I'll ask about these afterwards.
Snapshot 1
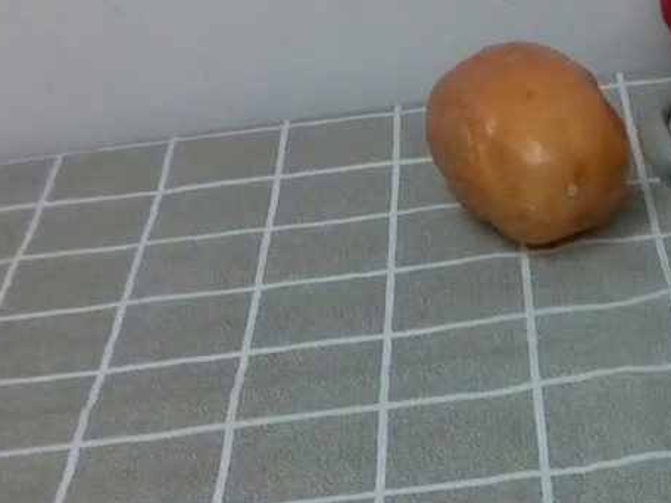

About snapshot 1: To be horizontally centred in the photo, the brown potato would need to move left.
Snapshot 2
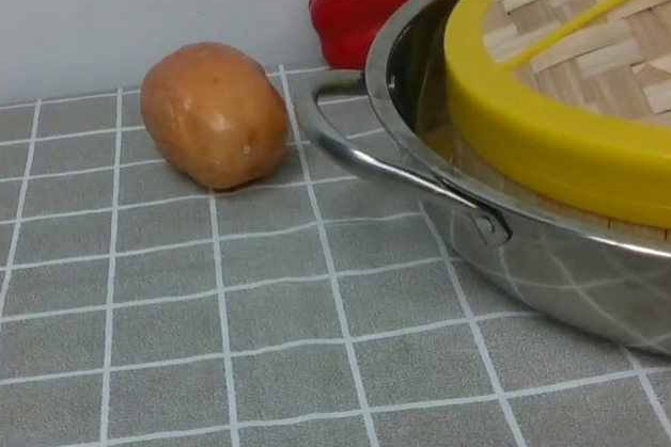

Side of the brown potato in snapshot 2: left.
